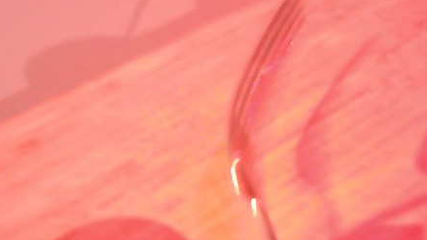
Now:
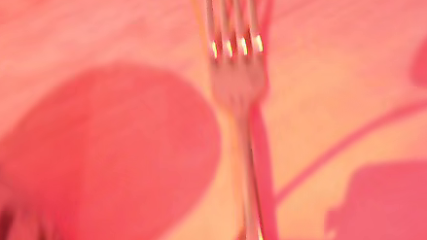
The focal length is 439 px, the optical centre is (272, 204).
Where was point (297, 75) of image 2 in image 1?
[297, 205]
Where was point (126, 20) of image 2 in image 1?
[116, 163]
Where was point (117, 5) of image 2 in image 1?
[107, 148]
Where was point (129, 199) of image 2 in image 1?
out of view
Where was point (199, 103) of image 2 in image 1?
out of view
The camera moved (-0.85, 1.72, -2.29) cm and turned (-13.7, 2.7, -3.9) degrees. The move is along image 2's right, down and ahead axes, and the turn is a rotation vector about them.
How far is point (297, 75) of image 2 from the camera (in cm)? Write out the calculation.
Same point in image 1: (297, 205)
Lens distortion: small
Corrected for the turn = (297, 205) rotated by (13.7, -2.7, 3.9) degrees = (280, 99)
Parallax in y = 99 - 75 = 24 px
Pixels from centre = 99 - 204 = -105 px
Depth = (focal length * move down - pixels from centre * move ahead) / parallax = (439 * 1.72 - (-105) * (-2.29)) / 24 = (755.08 - 240.45) / 24 = 514.63 / 24 = 21.4 cm
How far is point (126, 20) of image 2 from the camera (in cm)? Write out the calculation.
Same point in image 1: (116, 163)
Lens distortion: small
Corrected for the turn = (116, 163) rotated by (13.7, -2.7, 3.9) degrees = (90, 38)
Parallax in x = 90 - 126 = -36 px
Pixels from centre = 90 - 272 = -182 px
Depth = (focal length * move right - pixels from centre * move ahead) / parallax = (439 * (-0.85) - (-182) * (-2.29)) / (-36) = (-373.15 - 416.78) / (-36) = -789.93 / (-36) = 21.9 cm
